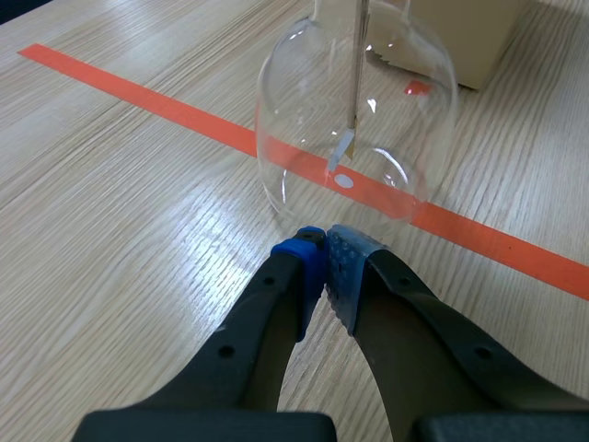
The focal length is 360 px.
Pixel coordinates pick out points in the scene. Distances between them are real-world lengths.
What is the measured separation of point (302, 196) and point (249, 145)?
5.6 centimetres

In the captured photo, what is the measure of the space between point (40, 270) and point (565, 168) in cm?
30.6

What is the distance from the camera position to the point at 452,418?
51 mm

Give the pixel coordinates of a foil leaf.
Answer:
(346, 147)

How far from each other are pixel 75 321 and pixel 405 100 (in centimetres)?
24.6

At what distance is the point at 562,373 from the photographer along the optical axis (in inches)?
6.01

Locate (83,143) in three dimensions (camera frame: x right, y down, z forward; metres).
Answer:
(-0.143, -0.057, 0.240)

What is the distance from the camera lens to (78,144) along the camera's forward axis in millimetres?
239

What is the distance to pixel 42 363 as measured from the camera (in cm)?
15.9

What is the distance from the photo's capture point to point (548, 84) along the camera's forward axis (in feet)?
0.881

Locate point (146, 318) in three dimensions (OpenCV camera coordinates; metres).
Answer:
(-0.071, 0.042, 0.170)

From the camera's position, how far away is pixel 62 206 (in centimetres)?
20.9

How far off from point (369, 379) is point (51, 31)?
395 mm

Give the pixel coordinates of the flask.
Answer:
[360, 120]

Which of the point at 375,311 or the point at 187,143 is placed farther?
the point at 187,143

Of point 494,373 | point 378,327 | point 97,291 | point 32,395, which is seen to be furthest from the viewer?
point 97,291

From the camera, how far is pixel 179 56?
298 millimetres

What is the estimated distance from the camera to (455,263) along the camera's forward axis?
0.184 m

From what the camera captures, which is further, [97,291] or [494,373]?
[97,291]
